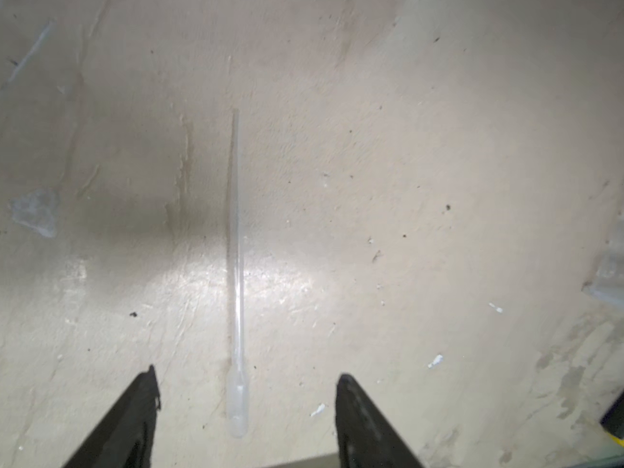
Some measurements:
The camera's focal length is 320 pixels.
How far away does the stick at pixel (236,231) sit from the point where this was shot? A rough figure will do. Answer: Around 14 cm
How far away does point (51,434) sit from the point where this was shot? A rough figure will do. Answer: Around 12 cm
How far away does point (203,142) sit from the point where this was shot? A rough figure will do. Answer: Around 12 cm
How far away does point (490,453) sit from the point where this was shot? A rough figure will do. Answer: Around 29 cm
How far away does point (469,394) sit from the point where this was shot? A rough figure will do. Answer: Around 25 cm
